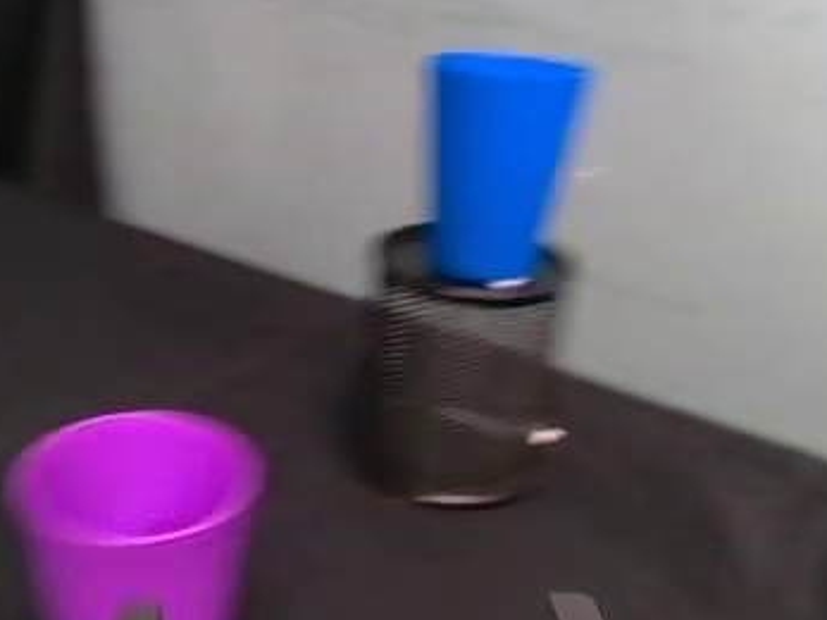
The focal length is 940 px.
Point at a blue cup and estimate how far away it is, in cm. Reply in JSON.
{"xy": [504, 106], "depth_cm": 33.9}
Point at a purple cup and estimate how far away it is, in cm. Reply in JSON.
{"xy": [132, 504], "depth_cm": 29.8}
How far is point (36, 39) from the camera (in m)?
1.018
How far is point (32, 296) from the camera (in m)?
0.569
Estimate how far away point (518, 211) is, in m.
0.359
